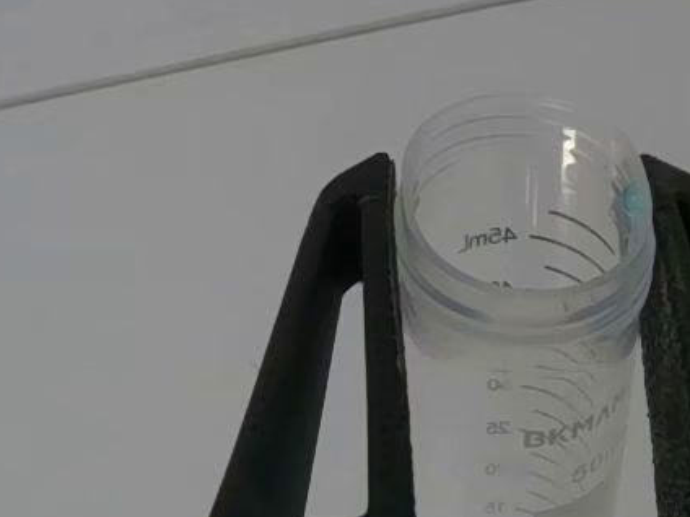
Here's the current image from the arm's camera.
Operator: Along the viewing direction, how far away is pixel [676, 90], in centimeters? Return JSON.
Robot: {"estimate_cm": 38.6}
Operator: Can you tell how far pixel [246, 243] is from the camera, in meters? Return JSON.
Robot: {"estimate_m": 0.416}
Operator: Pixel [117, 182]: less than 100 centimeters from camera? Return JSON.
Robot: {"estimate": true}
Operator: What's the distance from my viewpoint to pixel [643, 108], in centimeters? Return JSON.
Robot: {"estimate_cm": 38.6}
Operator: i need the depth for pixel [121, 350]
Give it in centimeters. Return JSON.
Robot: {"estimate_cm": 41.7}
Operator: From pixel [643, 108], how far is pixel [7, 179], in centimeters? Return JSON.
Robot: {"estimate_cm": 26.3}
